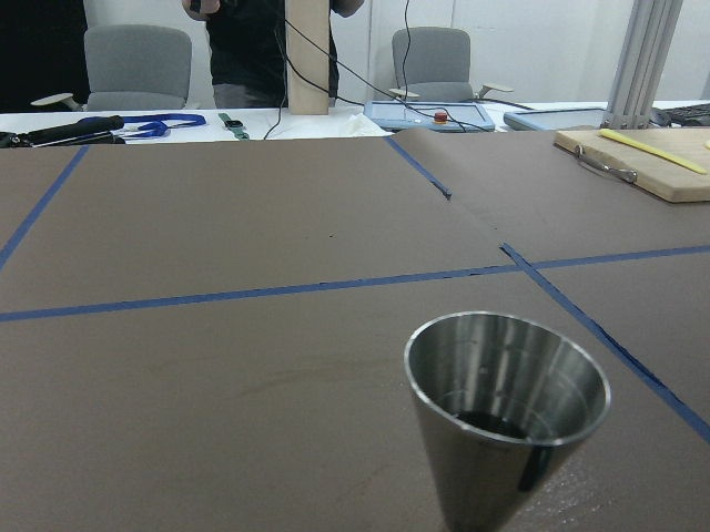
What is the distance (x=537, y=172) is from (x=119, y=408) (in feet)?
1.752

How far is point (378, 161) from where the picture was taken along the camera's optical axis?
2.138 feet

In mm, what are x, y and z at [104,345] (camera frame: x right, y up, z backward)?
(-154, -47, -316)

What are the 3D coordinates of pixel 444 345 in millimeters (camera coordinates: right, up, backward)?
(24, -21, -139)

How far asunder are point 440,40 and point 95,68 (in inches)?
58.98

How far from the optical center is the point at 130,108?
6.614 ft

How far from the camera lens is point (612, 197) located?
0.562 m

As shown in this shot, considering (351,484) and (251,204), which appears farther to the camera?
(251,204)

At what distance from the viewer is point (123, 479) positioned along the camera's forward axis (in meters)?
0.233

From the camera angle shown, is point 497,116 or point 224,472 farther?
point 497,116

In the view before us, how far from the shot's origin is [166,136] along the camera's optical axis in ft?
3.576

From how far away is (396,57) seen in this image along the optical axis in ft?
7.711

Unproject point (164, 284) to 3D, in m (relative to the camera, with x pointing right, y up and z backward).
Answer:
(-0.141, -0.011, -0.380)

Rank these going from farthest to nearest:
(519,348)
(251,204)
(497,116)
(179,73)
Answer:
1. (179,73)
2. (497,116)
3. (251,204)
4. (519,348)

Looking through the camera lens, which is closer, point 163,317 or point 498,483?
point 498,483

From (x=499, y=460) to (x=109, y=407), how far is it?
0.752 feet

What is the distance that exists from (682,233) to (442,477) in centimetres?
46.7

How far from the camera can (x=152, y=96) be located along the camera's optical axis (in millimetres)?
2021

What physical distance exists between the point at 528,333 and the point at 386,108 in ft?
3.957

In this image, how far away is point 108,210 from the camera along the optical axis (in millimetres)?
496

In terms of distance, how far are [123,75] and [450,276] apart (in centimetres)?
203.9

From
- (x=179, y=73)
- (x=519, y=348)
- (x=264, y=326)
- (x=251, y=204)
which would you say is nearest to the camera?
(x=519, y=348)

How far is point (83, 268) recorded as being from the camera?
1.304ft
